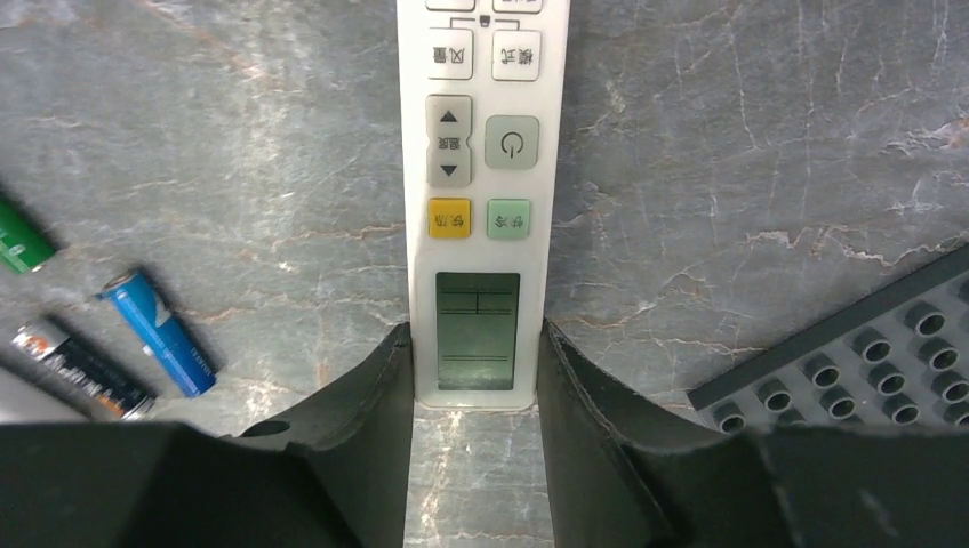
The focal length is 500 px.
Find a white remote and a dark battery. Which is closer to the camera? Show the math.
White remote: pixel (482, 46), depth ≈ 10.2 cm
Dark battery: pixel (41, 341), depth ≈ 14.7 cm
Comparison: 10.2 < 14.7
Closer: white remote
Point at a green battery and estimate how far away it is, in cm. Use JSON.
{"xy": [29, 250], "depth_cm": 13.4}
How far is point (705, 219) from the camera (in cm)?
14.4
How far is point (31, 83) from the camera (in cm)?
12.2
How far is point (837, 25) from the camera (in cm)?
12.2
